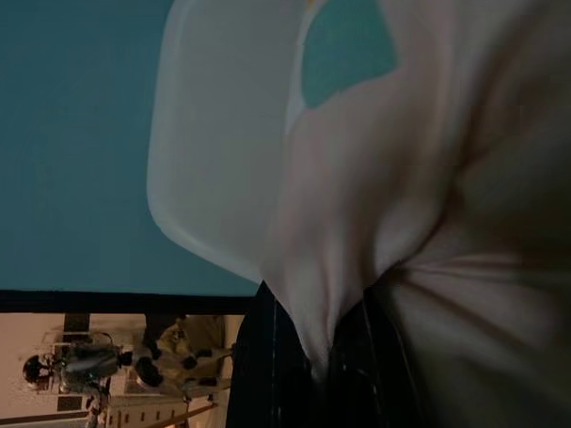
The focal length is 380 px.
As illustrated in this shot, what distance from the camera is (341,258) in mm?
80

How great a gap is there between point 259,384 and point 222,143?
0.33m

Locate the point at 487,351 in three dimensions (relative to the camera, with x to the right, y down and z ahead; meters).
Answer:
(0.044, 0.030, 0.084)

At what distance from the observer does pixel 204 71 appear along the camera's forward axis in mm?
365

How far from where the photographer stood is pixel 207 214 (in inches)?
15.00

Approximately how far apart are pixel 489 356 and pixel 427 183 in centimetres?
4.0

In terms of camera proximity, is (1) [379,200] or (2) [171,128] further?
(2) [171,128]

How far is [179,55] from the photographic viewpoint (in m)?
0.36

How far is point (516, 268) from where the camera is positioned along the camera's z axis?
89 mm

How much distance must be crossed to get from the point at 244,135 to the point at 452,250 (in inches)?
12.05

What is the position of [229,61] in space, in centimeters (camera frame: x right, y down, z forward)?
(-5.4, -14.6, 36.3)

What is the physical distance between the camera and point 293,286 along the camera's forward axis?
0.08m

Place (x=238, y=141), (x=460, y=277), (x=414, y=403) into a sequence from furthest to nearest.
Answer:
(x=238, y=141), (x=460, y=277), (x=414, y=403)

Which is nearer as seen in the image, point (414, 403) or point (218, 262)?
point (414, 403)

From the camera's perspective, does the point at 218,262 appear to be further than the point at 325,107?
Yes

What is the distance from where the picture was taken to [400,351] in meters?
0.07

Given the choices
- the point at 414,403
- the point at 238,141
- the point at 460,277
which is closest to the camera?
the point at 414,403

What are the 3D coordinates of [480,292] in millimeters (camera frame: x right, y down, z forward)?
(45, 18, 88)

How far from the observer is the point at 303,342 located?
7.6 centimetres

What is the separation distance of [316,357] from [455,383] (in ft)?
0.10

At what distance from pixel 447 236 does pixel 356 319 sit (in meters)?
0.03

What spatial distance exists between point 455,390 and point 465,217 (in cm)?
3.7

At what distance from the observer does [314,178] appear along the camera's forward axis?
83 millimetres
